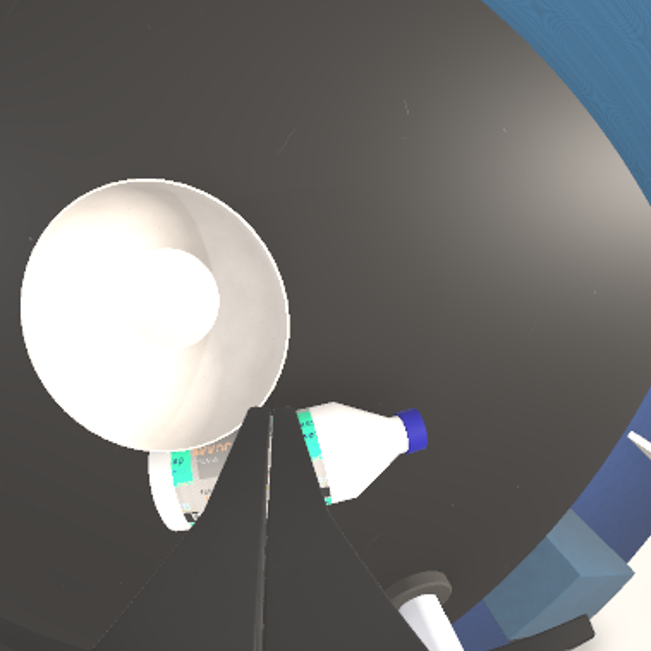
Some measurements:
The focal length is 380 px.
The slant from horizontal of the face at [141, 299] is 0 deg.
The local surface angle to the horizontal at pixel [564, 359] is 0 deg.
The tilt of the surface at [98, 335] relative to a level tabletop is 45 deg.
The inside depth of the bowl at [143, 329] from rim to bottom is 6.2 centimeters.
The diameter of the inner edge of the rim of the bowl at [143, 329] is 13.7 centimeters.
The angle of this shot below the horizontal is 70 deg.
